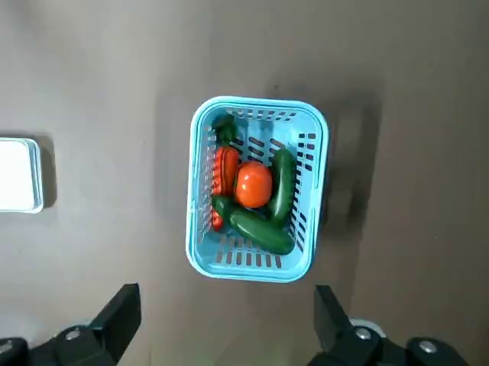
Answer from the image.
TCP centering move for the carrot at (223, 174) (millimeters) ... left by 34 / up by 26
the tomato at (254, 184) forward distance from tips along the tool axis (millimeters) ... 362
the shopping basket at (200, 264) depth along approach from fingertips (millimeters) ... 298
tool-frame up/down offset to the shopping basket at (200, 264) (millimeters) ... down by 108
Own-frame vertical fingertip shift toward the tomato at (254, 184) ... up
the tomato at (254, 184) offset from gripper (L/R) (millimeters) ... right by 22
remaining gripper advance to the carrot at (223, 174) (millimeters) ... 398
